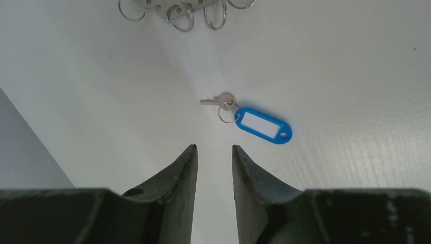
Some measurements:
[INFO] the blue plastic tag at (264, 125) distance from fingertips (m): 0.053
